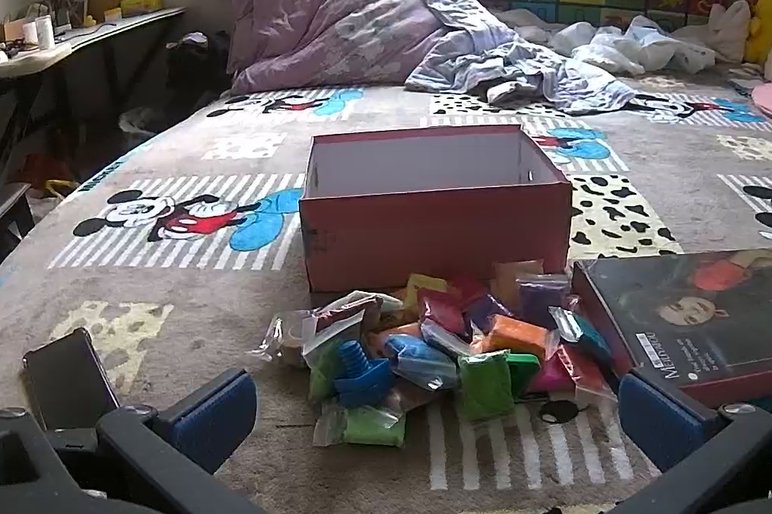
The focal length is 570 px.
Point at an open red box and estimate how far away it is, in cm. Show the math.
Position in the image: (436, 206)
Edges: (299, 216), (571, 192)
Size in pixels = sqrt((571 - 299)**2 + (216 - 192)**2) = 273 px
True size ~ 27.2 cm
Distance from the camera = focal length * true size / size in pixels = 570 * 27.2 / 273 = 56.8 cm
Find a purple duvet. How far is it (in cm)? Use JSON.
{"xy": [338, 12], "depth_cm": 140.1}
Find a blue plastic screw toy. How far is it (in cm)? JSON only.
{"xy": [360, 377], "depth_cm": 40.9}
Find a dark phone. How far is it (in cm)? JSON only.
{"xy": [68, 377], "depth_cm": 42.7}
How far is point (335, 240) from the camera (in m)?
0.557
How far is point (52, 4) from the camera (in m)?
1.659
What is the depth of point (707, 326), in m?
0.476
